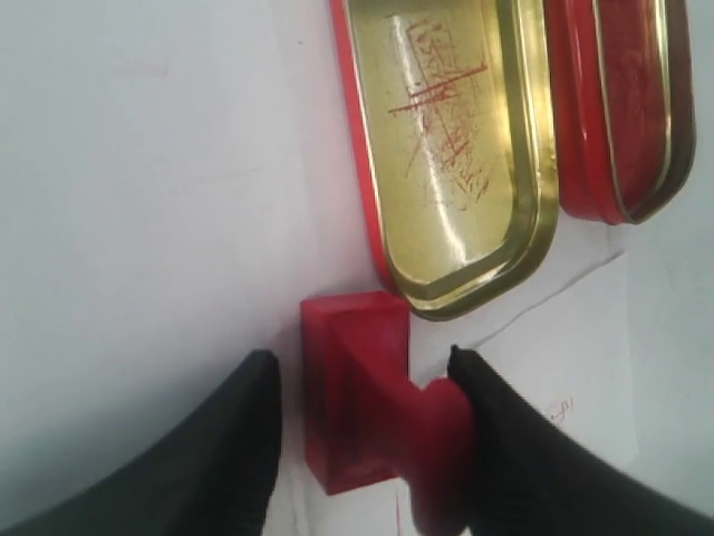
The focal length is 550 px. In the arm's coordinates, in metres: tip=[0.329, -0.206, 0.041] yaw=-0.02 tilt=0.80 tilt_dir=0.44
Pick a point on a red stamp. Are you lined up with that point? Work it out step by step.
Red stamp: at (347, 419)
Where the gripper would land if lowered vertically: (329, 378)
Offset right in the image: about -0.004 m
Offset up in the image: about -0.005 m
Image right, in the arm's axes = (cos(yaw), sin(yaw)) = (cos(-0.02), sin(-0.02)) = (1.000, -0.020)
Image up, in the arm's axes = (-sin(yaw), cos(yaw)) = (0.020, 1.000)
Move = offset right * image right + offset up * image up = -0.004 * (1.000, -0.020) + (-0.005) * (0.020, 1.000) = (-0.004, -0.005) m
Target = tip + move = (0.329, -0.206) + (-0.004, -0.005) = (0.325, -0.211) m
Distance to move = sqrt((-0.004)^2 + (-0.005)^2) = 0.006 m
Lined up (within 0.02 m)? 0.006 < 0.02, so yes
